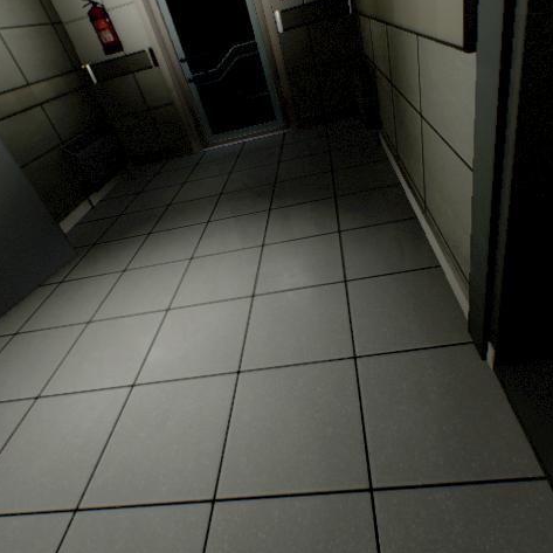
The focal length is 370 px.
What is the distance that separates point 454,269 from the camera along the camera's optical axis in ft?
5.36

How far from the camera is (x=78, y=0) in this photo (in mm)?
3761

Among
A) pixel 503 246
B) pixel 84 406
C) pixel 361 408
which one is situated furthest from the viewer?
pixel 84 406

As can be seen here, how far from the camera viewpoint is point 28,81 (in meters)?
3.36

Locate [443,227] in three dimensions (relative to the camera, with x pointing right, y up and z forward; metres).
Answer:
(0.79, 0.23, 1.71)

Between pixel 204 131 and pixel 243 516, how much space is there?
4334 millimetres

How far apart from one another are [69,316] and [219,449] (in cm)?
149

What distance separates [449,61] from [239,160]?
9.74 feet

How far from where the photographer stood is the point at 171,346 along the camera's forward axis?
1.89 m

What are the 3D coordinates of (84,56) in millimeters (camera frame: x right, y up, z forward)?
(-2098, 2427, 4080)

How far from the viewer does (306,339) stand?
1.68 m

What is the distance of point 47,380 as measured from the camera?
76.4 inches

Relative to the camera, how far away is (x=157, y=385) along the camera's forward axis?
5.62 feet

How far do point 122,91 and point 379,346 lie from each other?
4257 millimetres

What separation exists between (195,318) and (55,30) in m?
3.72

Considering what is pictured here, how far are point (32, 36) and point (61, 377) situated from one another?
336 cm

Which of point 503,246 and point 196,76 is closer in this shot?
point 503,246

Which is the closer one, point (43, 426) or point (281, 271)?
point (43, 426)

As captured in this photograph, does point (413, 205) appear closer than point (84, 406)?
No

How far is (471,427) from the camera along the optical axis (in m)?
1.20

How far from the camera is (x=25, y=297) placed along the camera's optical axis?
2.64m

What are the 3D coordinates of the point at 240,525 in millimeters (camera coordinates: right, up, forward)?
(-105, -740, 1171)

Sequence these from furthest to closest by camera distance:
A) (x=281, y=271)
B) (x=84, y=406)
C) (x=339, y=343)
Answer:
(x=281, y=271)
(x=84, y=406)
(x=339, y=343)
